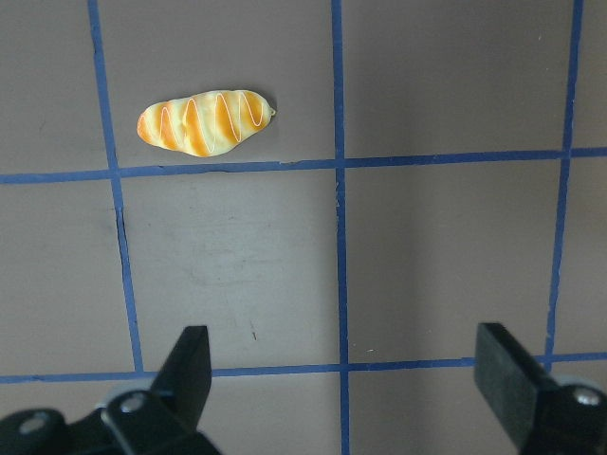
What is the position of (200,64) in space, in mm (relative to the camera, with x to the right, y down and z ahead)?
(-111, -161, 444)

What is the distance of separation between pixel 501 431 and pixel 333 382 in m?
0.216

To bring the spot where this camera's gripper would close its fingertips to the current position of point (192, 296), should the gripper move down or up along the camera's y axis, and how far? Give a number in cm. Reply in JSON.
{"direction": "down", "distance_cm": 4.0}

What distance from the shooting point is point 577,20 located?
437 millimetres

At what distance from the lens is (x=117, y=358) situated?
514mm

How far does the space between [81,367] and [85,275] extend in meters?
0.114

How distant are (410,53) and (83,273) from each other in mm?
420

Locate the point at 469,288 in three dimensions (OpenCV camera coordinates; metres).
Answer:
(0.178, 0.071, 0.498)

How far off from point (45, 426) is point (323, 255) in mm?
404

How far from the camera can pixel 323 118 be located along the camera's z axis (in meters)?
0.457

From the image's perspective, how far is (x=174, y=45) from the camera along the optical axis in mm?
440

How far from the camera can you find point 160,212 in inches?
18.78

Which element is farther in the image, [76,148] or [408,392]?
[408,392]

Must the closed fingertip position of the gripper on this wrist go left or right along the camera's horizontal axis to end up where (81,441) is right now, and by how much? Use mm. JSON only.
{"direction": "left", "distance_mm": 61}

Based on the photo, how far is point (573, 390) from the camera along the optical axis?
10.3 centimetres

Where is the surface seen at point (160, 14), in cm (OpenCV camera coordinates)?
(-14.8, -20.7, 43.4)

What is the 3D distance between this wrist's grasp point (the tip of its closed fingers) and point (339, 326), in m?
0.357

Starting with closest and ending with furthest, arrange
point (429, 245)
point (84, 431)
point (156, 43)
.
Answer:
1. point (84, 431)
2. point (156, 43)
3. point (429, 245)

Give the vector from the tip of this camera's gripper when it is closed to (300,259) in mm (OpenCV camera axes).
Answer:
(-24, -2, 330)

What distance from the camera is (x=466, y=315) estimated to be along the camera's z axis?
0.505 meters

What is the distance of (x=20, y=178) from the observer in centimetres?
46.8

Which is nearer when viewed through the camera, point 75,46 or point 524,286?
point 75,46

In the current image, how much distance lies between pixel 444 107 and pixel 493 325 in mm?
361

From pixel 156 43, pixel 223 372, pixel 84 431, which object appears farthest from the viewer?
pixel 223 372

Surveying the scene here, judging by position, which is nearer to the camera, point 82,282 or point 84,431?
point 84,431

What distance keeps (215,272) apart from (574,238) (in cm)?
39.6

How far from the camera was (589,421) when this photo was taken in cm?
9.1
